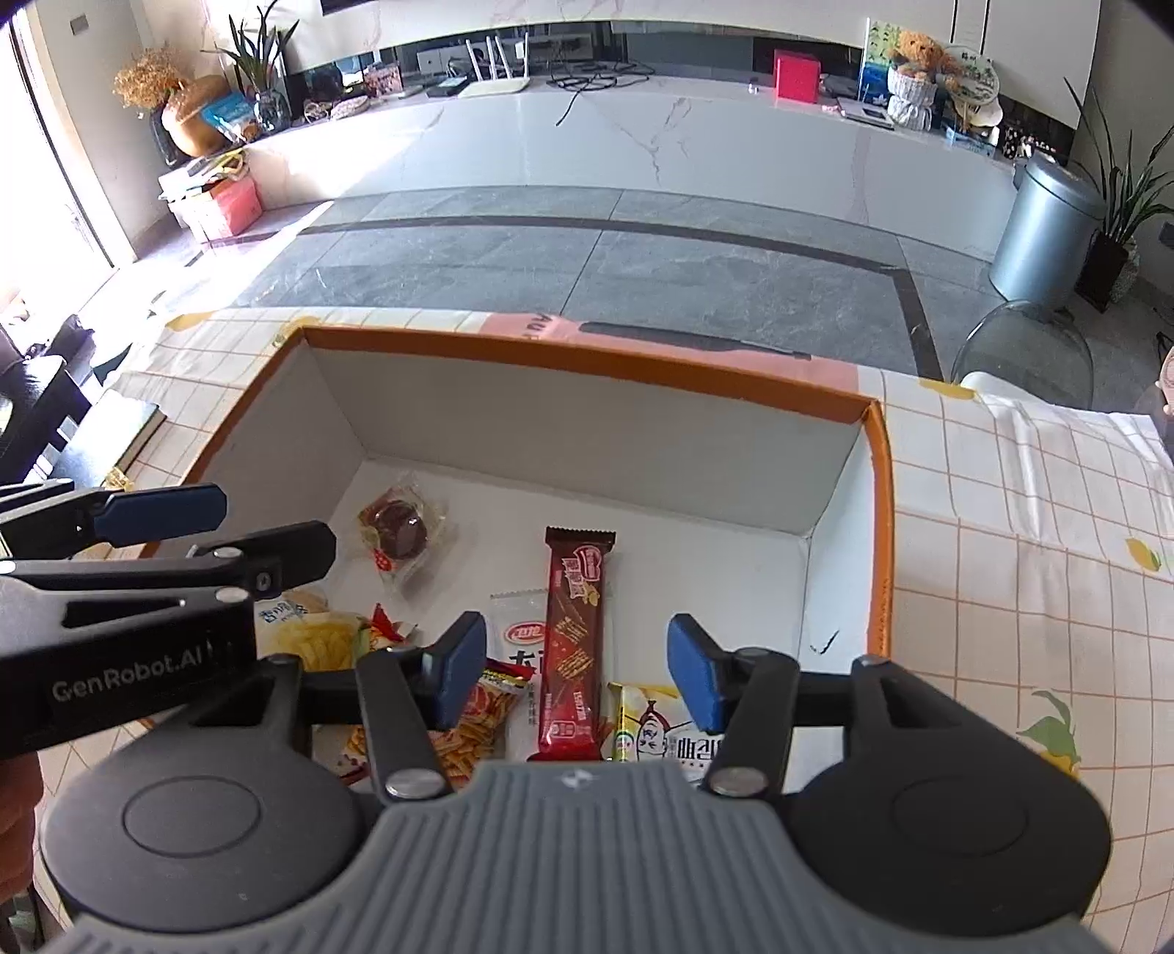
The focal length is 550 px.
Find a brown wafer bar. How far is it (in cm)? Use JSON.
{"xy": [574, 646], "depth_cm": 24.5}
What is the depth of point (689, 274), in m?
1.10
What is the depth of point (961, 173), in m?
0.96
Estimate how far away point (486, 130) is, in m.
1.27
